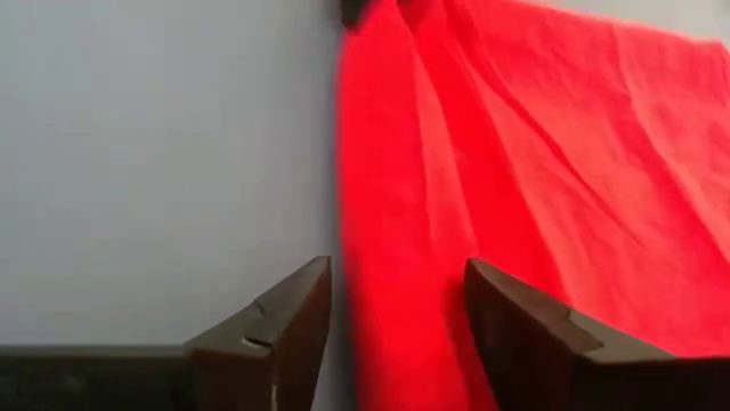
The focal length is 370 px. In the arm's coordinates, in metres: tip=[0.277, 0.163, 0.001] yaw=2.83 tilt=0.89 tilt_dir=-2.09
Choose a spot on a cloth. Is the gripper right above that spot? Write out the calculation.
Cloth: pixel (513, 171)
Spot straight below the gripper: (393, 279)
Offset right in the picture: about 0.054 m
Offset up in the picture: about 0.051 m
Picture right, in the arm's axes = (cos(yaw), sin(yaw)) = (cos(2.83), sin(2.83)) = (-0.952, 0.307)
Picture up, in the arm's axes = (-sin(yaw), cos(yaw)) = (-0.307, -0.952)
Move = offset right * picture right + offset up * picture up = 0.054 * (-0.952, 0.307) + 0.051 * (-0.307, -0.952) = (-0.067, -0.032) m
Target = tip + move = (0.277, 0.163) + (-0.067, -0.032) = (0.210, 0.131) m
Length of the move = sqrt((-0.067)^2 + (-0.032)^2) = 0.074 m
Lined up (within 0.02 m)? 0.074 >= 0.02, so no
